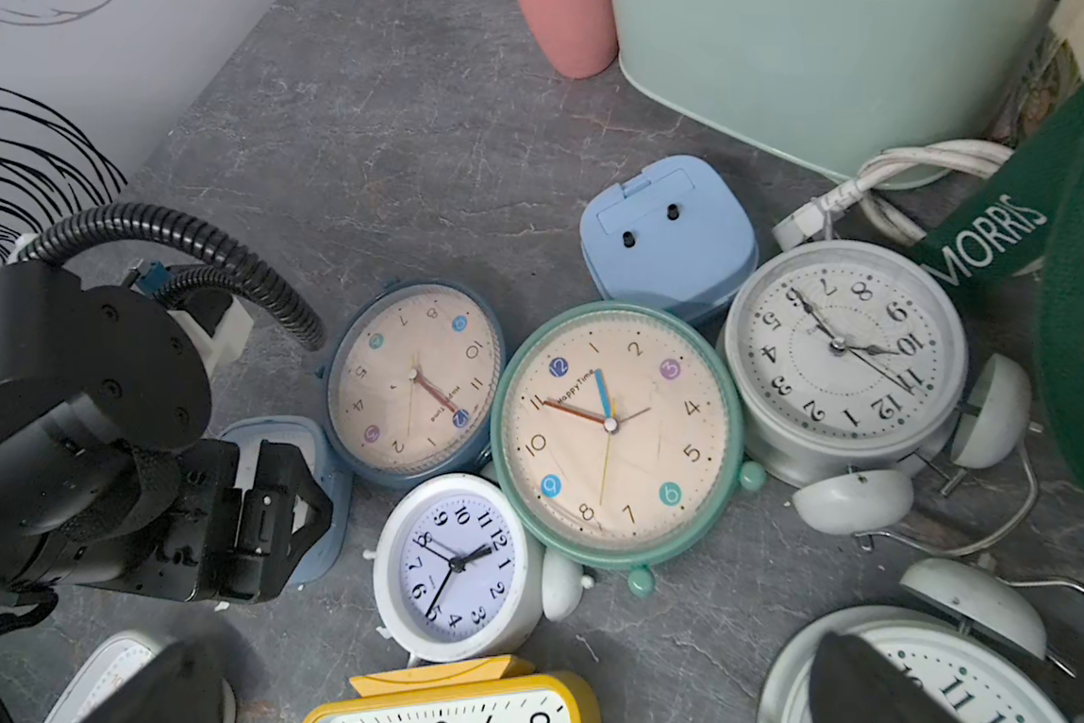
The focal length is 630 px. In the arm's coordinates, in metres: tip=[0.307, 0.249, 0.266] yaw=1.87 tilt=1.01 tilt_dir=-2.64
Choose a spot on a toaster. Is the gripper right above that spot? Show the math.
Toaster: pixel (830, 13)
Spot straight below the gripper: (675, 688)
Gap right in the picture ≈ 0.111 m
Gap up in the picture ≈ 0.255 m
Picture right, in the arm's axes = (cos(yaw), sin(yaw)) = (cos(1.87), sin(1.87)) = (-0.295, 0.956)
Picture up, in the arm's axes = (-sin(yaw), cos(yaw)) = (-0.956, -0.295)
Move = gap right * picture right + gap up * picture up = 0.111 * (-0.295, 0.956) + 0.255 * (-0.956, -0.295) = (-0.277, 0.031) m
Target = tip + move = (0.307, 0.249) + (-0.277, 0.031) = (0.030, 0.280) m
Distance to move = sqrt((-0.277)^2 + 0.031^2) = 0.279 m
Lined up (within 0.02 m)? 0.279 >= 0.02, so no
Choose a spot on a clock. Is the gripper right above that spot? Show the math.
Clock: pixel (422, 347)
Spot straight below the gripper: (675, 688)
Gap right in the picture ≈ -0.135 m
Gap up in the picture ≈ 0.173 m
Picture right, in the arm's axes = (cos(yaw), sin(yaw)) = (cos(1.87), sin(1.87)) = (-0.295, 0.956)
Picture up, in the arm's axes = (-sin(yaw), cos(yaw)) = (-0.956, -0.295)
Move = gap right * picture right + gap up * picture up = -0.135 * (-0.295, 0.956) + 0.173 * (-0.956, -0.295) = (-0.126, -0.180) m
Target = tip + move = (0.307, 0.249) + (-0.126, -0.180) = (0.181, 0.069) m
Distance to move = sqrt((-0.126)^2 + (-0.180)^2) = 0.220 m
Lined up (within 0.02 m)? 0.220 >= 0.02, so no
